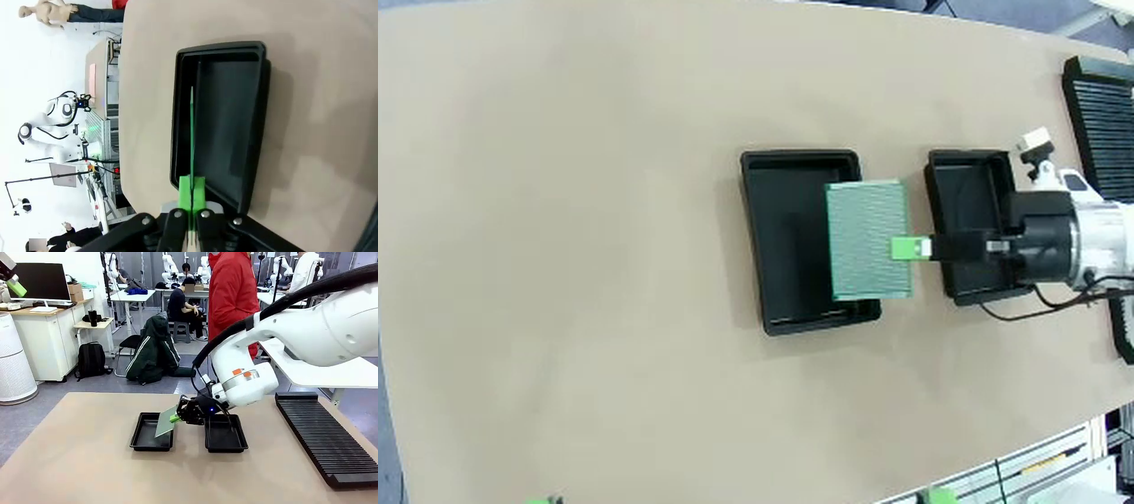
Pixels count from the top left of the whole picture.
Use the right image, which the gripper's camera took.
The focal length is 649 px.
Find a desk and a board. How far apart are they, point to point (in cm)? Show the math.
Desk: pixel (562, 229), depth ~ 59.8 cm
Board: pixel (868, 240), depth ~ 63.7 cm
Gap in the image plane ~ 29.7 cm
Depth gap = 63.7 - 59.8 = 3.9 cm
Distance = sqrt(gap in the image plane**2 + depth gap**2) = sqrt(29.7**2 + 3.9**2) = 30.0 cm
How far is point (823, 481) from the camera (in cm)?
68.2
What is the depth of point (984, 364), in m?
0.78
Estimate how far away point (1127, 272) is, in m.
0.55
